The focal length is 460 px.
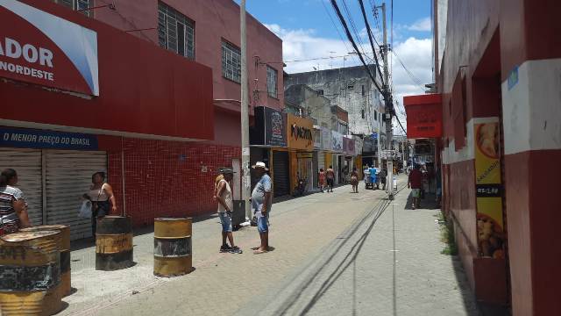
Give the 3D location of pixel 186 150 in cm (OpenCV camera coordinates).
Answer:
(-308, -24, 1496)

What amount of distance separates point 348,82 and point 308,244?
45571mm

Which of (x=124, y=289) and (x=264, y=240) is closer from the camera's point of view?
(x=124, y=289)

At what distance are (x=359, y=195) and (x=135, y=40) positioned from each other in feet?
56.7

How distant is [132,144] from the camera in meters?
12.4

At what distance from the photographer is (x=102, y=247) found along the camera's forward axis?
7.43 m

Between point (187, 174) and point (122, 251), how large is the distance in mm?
7624

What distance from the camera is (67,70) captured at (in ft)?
29.0

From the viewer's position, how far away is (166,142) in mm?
13867

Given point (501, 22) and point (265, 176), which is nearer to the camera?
point (501, 22)

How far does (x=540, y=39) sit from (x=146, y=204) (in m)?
11.8

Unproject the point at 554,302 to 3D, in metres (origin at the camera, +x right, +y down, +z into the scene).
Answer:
(1.55, 0.82, 2.59)

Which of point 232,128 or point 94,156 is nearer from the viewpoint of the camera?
point 94,156

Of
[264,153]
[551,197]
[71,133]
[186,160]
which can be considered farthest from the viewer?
[264,153]

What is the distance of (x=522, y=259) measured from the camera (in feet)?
9.48

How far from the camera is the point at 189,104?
13.2 meters

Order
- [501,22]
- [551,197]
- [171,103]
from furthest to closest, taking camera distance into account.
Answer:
[171,103], [501,22], [551,197]

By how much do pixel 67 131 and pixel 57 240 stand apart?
5416 millimetres

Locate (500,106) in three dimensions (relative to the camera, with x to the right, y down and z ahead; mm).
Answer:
(2504, -585, 5219)

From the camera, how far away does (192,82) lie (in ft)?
43.7

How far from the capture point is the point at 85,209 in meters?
9.73

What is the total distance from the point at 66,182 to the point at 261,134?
10.0 m

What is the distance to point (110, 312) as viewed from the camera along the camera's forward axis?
5.47 meters
